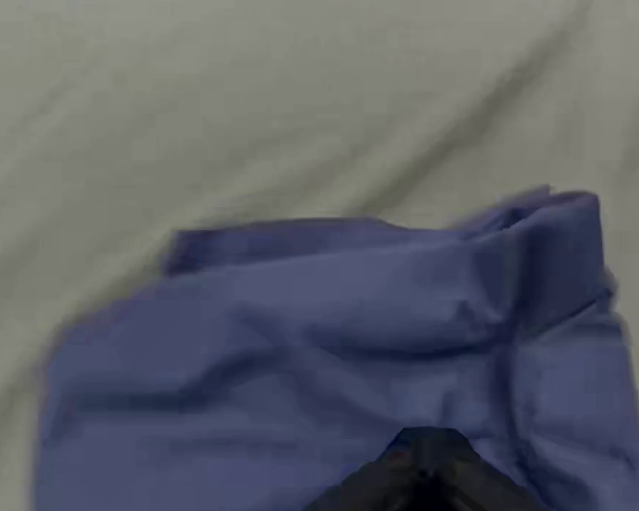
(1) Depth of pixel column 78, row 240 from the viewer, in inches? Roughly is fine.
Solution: Pixel column 78, row 240 lies at roughly 8 in from the camera.
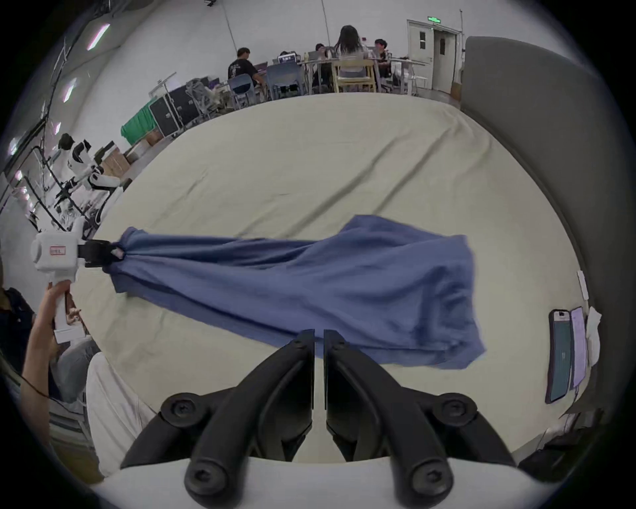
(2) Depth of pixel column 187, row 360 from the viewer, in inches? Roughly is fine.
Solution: Pixel column 187, row 360 lies at roughly 8 in from the camera.
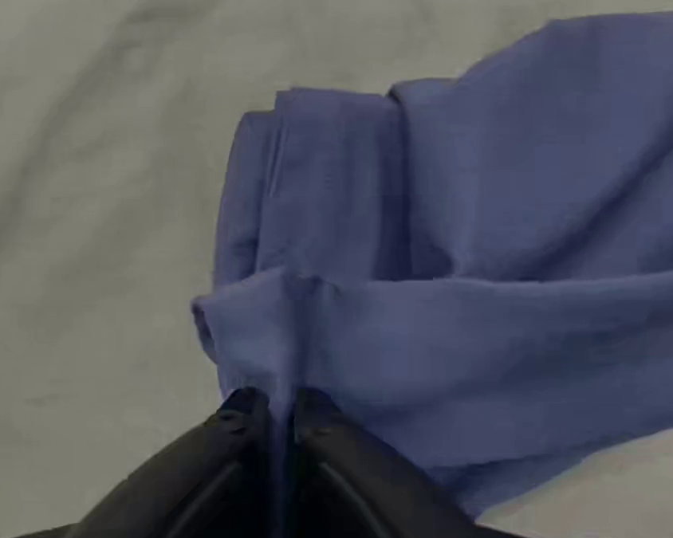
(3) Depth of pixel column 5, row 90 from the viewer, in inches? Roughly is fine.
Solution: Pixel column 5, row 90 lies at roughly 7 in from the camera.
